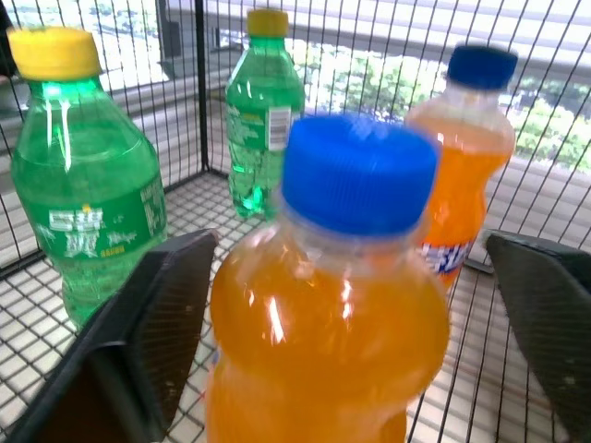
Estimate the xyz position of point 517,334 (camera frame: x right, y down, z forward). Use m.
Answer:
(0.053, 0.027, 0.083)

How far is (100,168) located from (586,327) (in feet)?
0.554

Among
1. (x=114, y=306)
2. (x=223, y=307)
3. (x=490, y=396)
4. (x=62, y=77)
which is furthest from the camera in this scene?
(x=490, y=396)

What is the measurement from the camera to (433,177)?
0.071m

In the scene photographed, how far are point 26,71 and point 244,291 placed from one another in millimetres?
127

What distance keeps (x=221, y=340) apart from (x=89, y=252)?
105 millimetres

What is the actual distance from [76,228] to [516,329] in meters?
0.164

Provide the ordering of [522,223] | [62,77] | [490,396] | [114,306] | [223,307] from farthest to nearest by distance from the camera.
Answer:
[522,223] > [490,396] > [62,77] > [223,307] > [114,306]

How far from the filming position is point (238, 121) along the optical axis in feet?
0.895

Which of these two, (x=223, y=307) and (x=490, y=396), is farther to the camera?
(x=490, y=396)

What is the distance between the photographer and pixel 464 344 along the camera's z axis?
24.8 cm

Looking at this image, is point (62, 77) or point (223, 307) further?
point (62, 77)

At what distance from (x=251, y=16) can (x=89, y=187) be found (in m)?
0.174

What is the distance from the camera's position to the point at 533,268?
3.11 inches

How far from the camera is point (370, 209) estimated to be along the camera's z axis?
2.61 inches

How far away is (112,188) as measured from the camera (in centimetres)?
16.0

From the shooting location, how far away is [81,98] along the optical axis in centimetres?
15.1

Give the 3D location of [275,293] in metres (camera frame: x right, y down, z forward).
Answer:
(-0.003, 0.016, 0.078)

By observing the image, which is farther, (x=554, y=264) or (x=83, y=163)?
(x=83, y=163)

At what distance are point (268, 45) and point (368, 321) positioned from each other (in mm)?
242

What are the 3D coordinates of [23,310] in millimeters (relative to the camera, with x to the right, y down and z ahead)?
(-176, 61, 237)

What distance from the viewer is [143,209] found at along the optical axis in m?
0.176

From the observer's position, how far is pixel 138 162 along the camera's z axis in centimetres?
17.0
